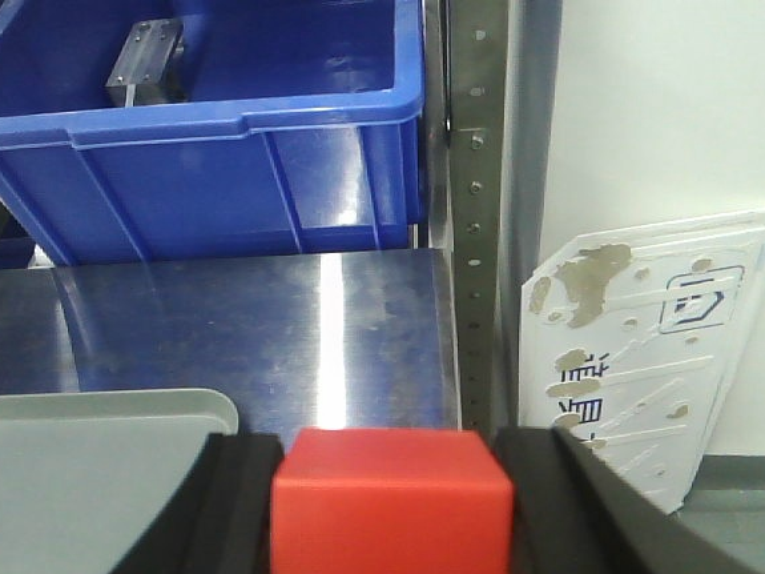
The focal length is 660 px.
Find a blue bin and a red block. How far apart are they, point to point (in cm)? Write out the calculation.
Blue bin: at (286, 153), depth ≈ 48.2 cm
Red block: at (390, 520), depth ≈ 8.9 cm
Offset across the image ≈ 15.2 cm
Depth offset = 48.2 − 8.9 = 39.3 cm
Distance = √(offset across the image² + depth offset²) = √(15.2² + 39.3²) = 42.1 cm
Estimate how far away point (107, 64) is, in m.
0.705
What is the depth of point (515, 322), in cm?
90.2
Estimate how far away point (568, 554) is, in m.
0.086
